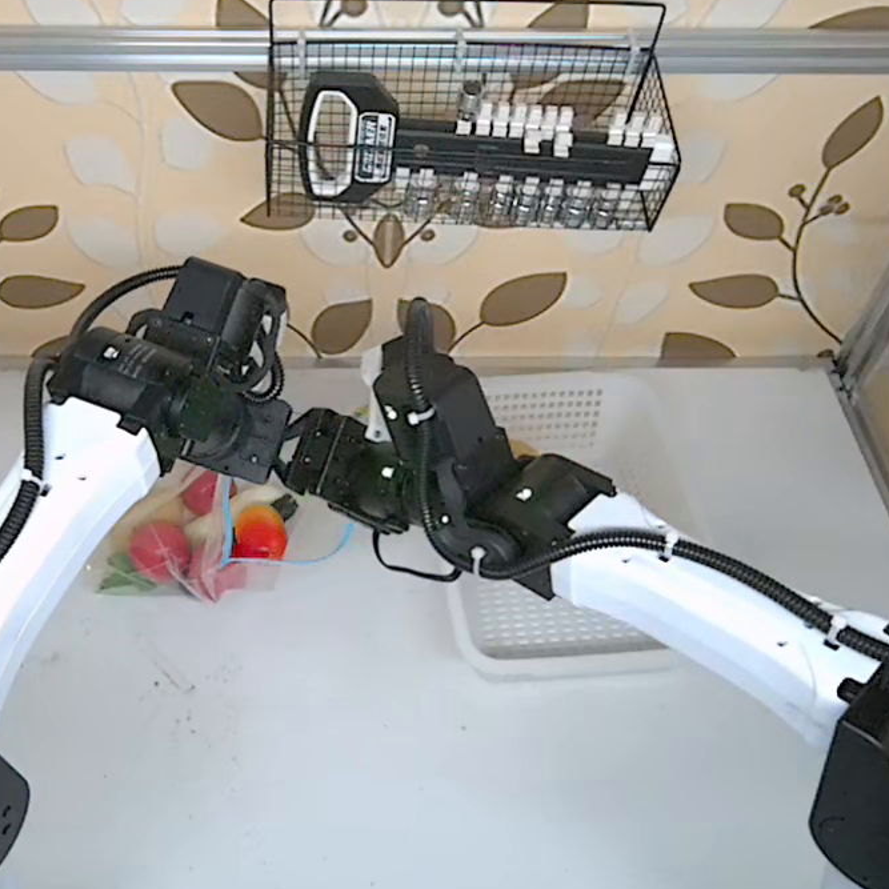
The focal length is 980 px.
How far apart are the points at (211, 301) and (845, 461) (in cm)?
86.9
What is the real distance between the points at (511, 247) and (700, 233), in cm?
21.3
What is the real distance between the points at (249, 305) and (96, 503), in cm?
18.3
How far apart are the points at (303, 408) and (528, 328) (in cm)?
55.5
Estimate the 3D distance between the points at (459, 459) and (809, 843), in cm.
28.8
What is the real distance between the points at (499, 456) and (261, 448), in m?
0.18
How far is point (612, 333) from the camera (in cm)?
122.9
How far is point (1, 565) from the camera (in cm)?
48.5
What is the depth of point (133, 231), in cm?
111.0
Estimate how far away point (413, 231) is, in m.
1.12
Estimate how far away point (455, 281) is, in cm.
116.7
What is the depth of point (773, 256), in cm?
113.3
